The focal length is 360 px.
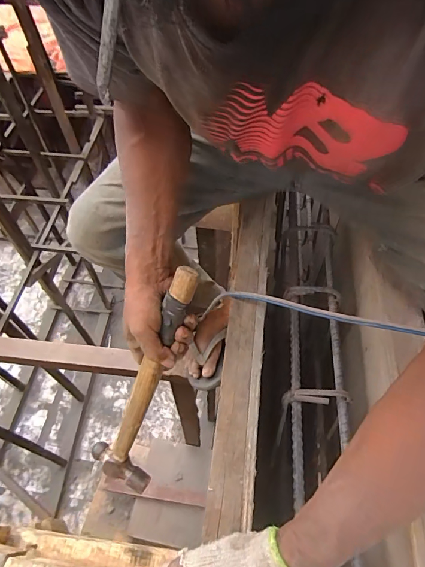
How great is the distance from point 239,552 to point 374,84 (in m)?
0.357

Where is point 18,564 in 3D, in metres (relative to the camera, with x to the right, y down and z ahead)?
(-0.177, 0.255, 0.326)

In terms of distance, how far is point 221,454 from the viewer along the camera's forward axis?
377mm

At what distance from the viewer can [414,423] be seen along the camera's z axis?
0.853ft

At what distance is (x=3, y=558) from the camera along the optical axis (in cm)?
32.8

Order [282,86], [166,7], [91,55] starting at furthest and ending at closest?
[91,55]
[282,86]
[166,7]

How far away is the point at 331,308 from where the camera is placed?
0.527 m

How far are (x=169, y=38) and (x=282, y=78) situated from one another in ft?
0.256

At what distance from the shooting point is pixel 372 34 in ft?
0.594

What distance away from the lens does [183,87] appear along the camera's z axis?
0.274m

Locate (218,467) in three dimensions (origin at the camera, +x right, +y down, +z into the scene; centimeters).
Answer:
(0.6, 19.1, 37.1)

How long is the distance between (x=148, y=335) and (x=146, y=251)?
0.100 metres

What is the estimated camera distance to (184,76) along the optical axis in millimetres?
260

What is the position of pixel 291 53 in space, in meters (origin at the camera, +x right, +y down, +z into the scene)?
(0.045, -0.132, 0.204)

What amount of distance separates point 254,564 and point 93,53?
450 millimetres

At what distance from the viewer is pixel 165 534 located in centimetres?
142.0

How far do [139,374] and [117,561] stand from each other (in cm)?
40.4

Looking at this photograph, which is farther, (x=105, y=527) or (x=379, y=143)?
(x=105, y=527)

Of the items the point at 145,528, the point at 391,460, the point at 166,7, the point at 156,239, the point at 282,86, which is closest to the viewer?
the point at 166,7

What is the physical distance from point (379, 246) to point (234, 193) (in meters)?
0.216

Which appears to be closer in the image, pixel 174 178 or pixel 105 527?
pixel 174 178

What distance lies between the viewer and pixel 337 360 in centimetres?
48.0

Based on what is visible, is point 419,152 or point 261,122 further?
point 261,122
